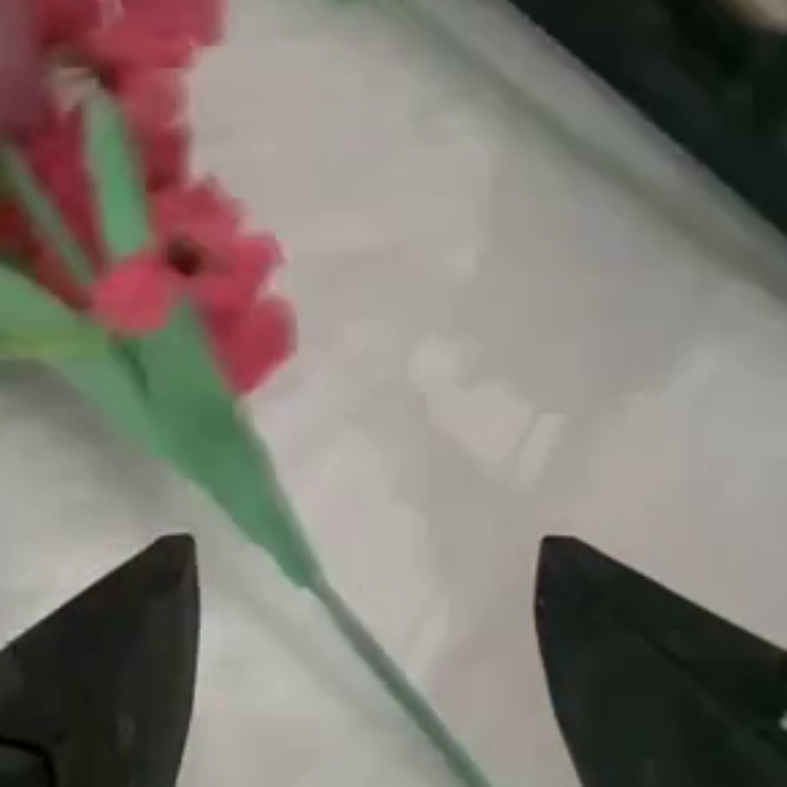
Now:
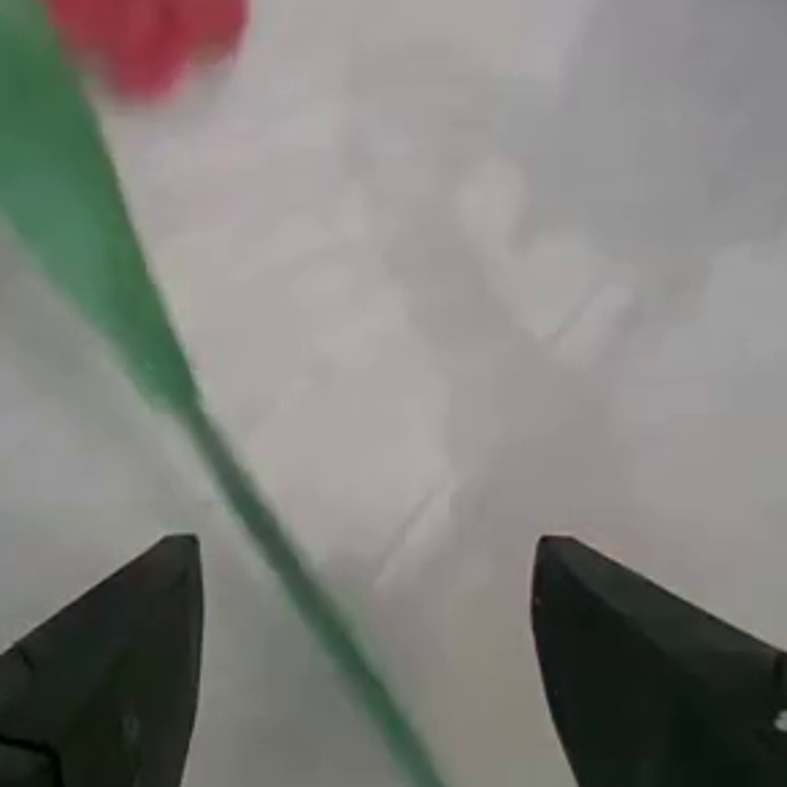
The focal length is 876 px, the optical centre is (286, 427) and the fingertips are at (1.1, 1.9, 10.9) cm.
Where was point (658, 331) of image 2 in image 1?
[582, 458]
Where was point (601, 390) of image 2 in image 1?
[549, 506]
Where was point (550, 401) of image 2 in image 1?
[509, 525]
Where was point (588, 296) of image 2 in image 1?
[526, 433]
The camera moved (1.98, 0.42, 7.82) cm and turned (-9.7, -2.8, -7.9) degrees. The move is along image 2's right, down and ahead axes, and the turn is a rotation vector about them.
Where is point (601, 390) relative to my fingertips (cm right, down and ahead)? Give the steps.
Same point in image 1: (549, 506)
Lens distortion: small
Without the rotation = (549, 506) rotated by (9.7, 2.8, 7.9) degrees = (592, 397)
Parallax in x = 592 - 601 = -9 px, too small to triangulate
Estimated depth ≈ 16.7 cm
Right of the camera = (x - centre x) * depth / focal length = (601 - 286) * 16.7 / 876 = 6.0 cm
Down from the camera = (y - centre y) * depth / focal length = (390 - 427) * 16.7 / 876 = -0.7 cm
Offset = (right, down, depth) - fingertips = (6.0, -0.7, 16.7) - (1.1, 1.9, 10.9) = (4.9, -2.6, 5.8) cm
Would the fingertips close on that exact spot? no
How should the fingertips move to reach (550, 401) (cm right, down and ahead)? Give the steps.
Same point in image 1: (509, 525)
Lens distortion: small
Without the rotation = (509, 525) rotated by (9.7, 2.8, 7.9) degrees = (548, 410)
Parallax in y = 410 - 401 = 9 px, too small to triangulate
Estimated depth ≈ 16.2 cm
Right of the camera = (x - centre x) * depth / focal length = (550 - 286) * 16.2 / 876 = 4.9 cm
Down from the camera = (y - centre y) * depth / focal length = (401 - 427) * 16.2 / 876 = -0.5 cm
Offset = (right, down, depth) - fingertips = (4.9, -0.5, 16.2) - (1.1, 1.9, 10.9) = (3.8, -2.4, 5.3) cm
Would the fingertips close on that exact spot? no
